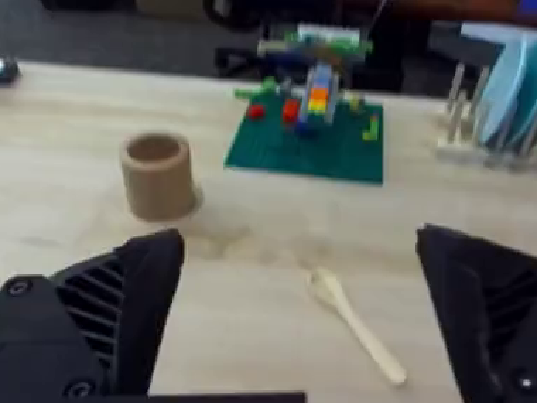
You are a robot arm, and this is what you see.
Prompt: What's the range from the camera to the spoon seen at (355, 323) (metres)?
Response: ~0.376 m

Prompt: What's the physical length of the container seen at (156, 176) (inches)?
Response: ~3.1 in

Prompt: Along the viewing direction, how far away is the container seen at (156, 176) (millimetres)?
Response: ~423 mm

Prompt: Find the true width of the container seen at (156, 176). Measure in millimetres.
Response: ~56 mm

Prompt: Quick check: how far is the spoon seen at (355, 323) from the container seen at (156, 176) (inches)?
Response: ~7.8 in

